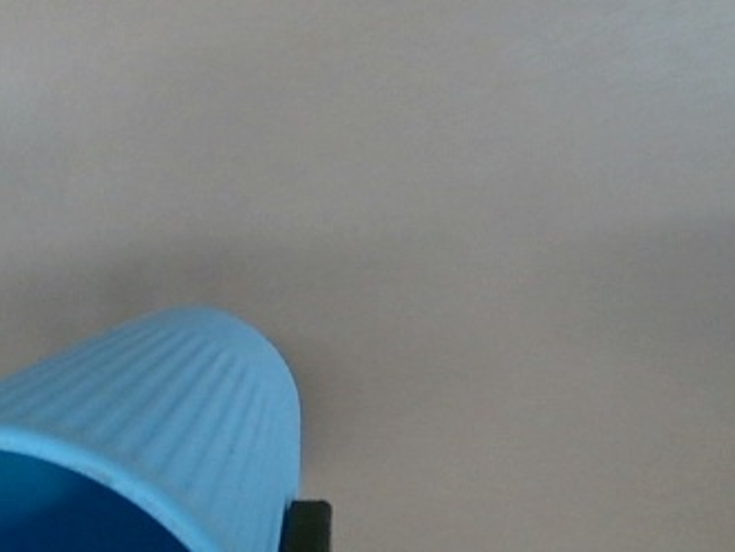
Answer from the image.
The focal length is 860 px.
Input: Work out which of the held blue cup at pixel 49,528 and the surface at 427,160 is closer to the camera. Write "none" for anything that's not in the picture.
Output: The held blue cup at pixel 49,528, by the look of it.
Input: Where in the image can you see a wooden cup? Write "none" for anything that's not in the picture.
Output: none
